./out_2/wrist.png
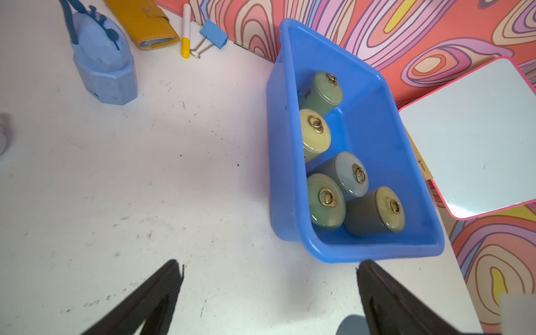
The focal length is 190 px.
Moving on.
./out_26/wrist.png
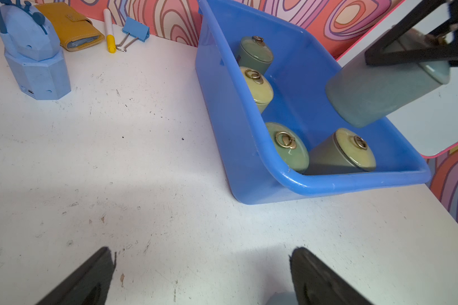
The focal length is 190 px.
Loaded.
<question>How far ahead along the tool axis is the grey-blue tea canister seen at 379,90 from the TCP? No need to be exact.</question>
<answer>17 centimetres</answer>
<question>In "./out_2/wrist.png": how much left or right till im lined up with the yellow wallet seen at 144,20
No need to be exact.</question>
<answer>left 21 centimetres</answer>
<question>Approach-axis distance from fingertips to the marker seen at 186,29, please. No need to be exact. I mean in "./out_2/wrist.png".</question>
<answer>38 centimetres</answer>
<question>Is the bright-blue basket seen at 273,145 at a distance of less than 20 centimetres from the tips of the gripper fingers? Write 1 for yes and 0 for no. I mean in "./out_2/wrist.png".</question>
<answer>0</answer>
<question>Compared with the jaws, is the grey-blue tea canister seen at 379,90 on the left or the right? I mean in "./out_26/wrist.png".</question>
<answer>right</answer>
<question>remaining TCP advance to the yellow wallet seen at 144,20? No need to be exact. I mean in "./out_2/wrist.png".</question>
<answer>33 centimetres</answer>
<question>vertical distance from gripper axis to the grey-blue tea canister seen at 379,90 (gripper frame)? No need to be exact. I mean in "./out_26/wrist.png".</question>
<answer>up 5 centimetres</answer>
